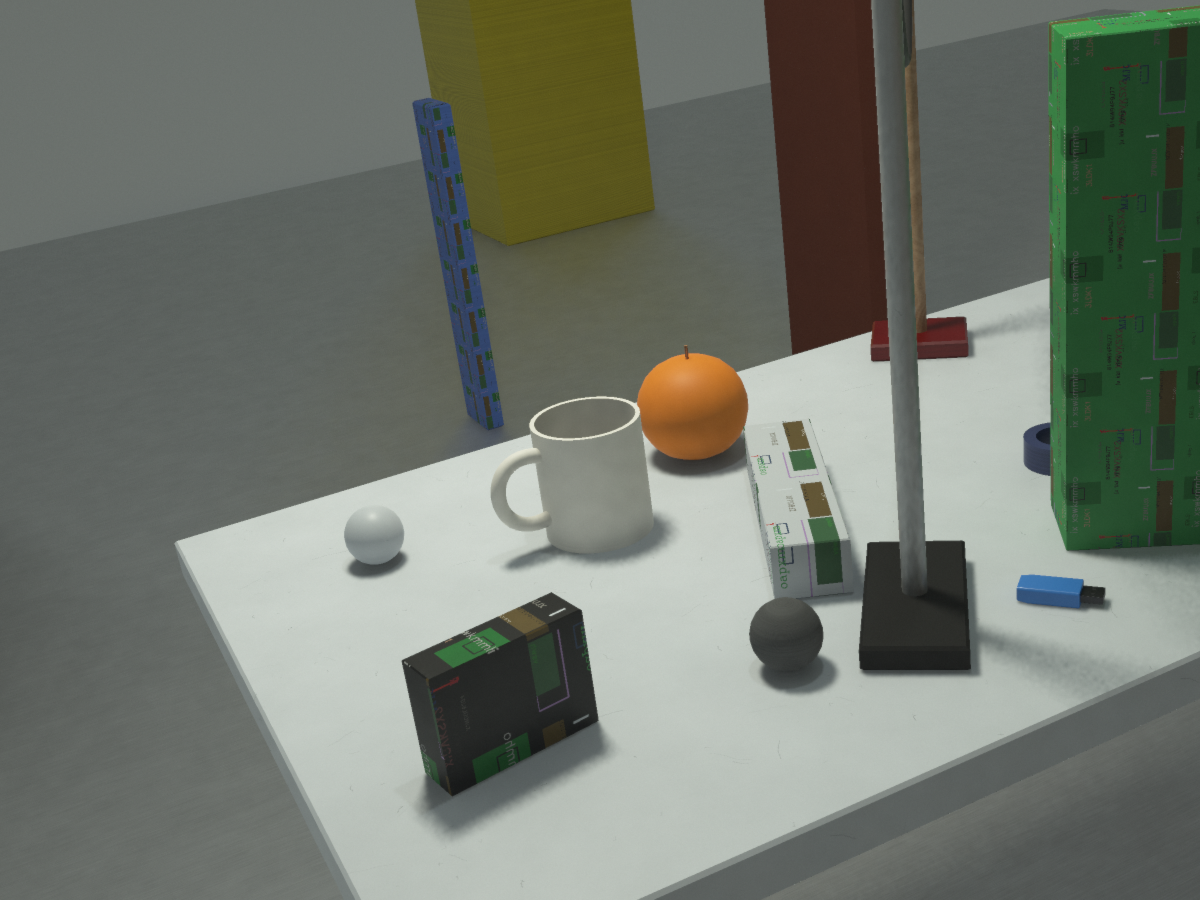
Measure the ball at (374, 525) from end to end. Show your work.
Actual size ≈ 3.9 cm
Edge pixels: (374, 505), (374, 564)
Apparent size = 564 - 505 = 59 px
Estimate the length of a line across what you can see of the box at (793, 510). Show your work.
Actual size ≈ 5.1 cm
Edge pixels: (757, 518), (837, 501)
Apparent size = sqrt((837 - 757)^2 + (518 - 501)^2) = 82 px
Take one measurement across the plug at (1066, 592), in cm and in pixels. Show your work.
Actual size ≈ 4.7 cm
Edge pixels: (1017, 587), (1104, 596)
Apparent size = sqrt((1104 - 1017)^2 + (596 - 587)^2) = 87 px
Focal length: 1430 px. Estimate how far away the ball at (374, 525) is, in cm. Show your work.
Distance = focal length * actual size / apparent size = 1430 * 3.9 / 59 = 94.5 cm
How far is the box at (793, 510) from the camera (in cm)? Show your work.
Distance = focal length * actual size / apparent size = 1430 * 5.1 / 82 = 88.9 cm
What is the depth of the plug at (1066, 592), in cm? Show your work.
Distance = focal length * actual size / apparent size = 1430 * 4.7 / 87 = 77.3 cm
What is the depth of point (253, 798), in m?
1.766
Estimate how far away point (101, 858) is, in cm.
169.4
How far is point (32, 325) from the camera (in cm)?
393.4
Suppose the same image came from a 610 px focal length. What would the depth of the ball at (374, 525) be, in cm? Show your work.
Distance = focal length * actual size / apparent size = 610 * 3.9 / 59 = 40.3 cm
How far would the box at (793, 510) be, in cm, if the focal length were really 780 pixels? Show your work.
Distance = focal length * actual size / apparent size = 780 * 5.1 / 82 = 48.5 cm
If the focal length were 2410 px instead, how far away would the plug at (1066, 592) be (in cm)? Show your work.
Distance = focal length * actual size / apparent size = 2410 * 4.7 / 87 = 130.2 cm
